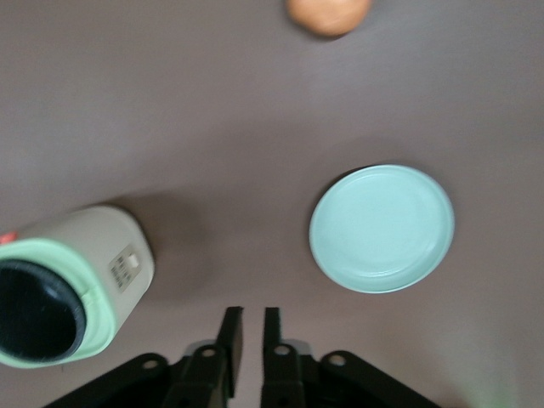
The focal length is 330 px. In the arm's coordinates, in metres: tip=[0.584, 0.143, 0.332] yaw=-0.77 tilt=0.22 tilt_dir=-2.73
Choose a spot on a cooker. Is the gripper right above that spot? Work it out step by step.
Cooker: at (81, 272)
Spot straight below the gripper: (288, 166)
Offset right in the image ≈ -0.223 m
Offset up in the image ≈ -0.083 m
Image right, in the arm's axes = (cos(yaw), sin(yaw)) = (cos(-0.77), sin(-0.77)) = (0.718, -0.696)
Image up, in the arm's axes = (-sin(yaw), cos(yaw)) = (0.696, 0.718)
Move = offset right × image right + offset up × image up = -0.223 × (0.718, -0.696) + (-0.083) × (0.696, 0.718) = (-0.218, 0.096) m
New position = tip + move = (0.584, 0.143) + (-0.218, 0.096) = (0.366, 0.239) m
Length of the move = √((-0.218)² + 0.096²) = 0.238 m
Lined up (within 0.02 m)? 0.238 ≥ 0.02, so no
